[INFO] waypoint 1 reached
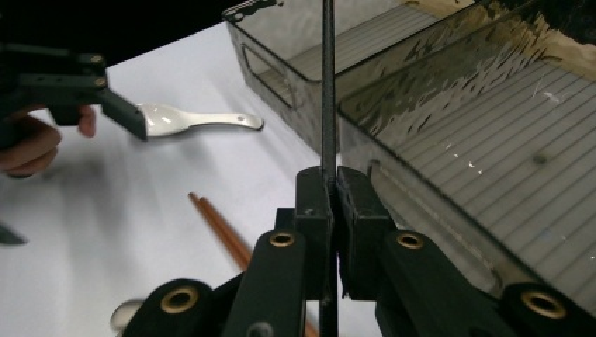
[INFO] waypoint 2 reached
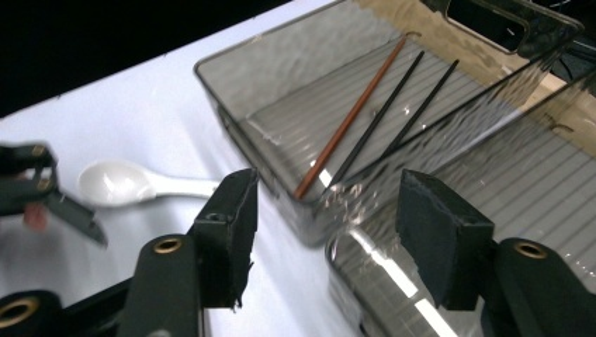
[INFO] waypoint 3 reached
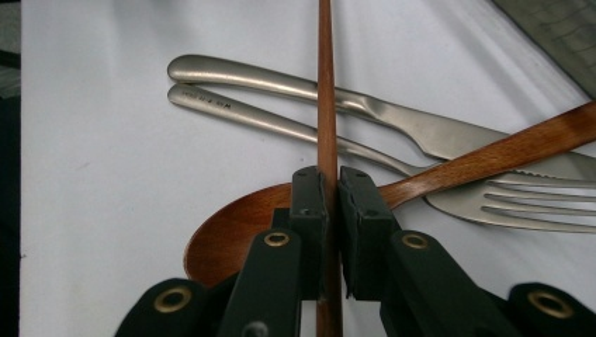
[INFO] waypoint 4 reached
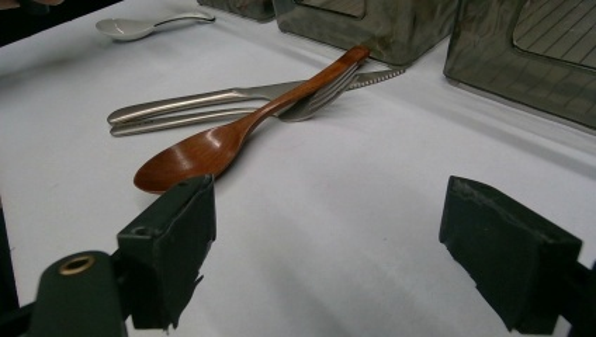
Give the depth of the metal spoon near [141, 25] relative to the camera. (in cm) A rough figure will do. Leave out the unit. 36
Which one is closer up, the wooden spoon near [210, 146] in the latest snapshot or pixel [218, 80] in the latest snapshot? wooden spoon near [210, 146] in the latest snapshot
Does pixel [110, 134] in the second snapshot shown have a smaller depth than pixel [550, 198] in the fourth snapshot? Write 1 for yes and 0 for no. 0
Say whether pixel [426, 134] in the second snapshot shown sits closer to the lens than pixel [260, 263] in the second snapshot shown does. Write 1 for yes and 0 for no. 1
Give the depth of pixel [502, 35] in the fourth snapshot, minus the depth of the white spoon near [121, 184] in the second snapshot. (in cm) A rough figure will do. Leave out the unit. -10
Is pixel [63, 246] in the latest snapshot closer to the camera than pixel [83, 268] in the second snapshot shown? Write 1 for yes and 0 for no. 1
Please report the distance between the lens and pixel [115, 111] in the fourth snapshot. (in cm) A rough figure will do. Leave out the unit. 25
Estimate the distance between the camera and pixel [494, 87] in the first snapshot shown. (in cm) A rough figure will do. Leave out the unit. 28
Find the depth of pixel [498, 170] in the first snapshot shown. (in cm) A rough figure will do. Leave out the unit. 22
